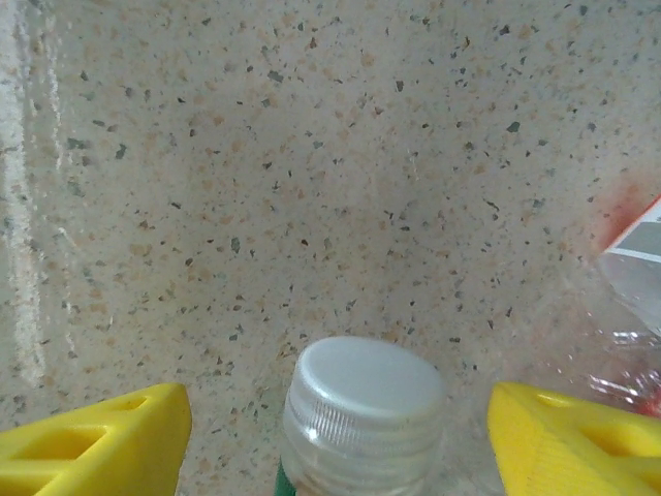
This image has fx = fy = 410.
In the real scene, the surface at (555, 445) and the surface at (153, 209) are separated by 0.106 metres, point to point.
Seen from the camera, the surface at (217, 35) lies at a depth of 0.102 metres.
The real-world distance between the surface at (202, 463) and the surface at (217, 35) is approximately 0.130 metres.
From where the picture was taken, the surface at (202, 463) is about 0.134 metres away.
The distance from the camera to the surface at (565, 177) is 0.134 metres.
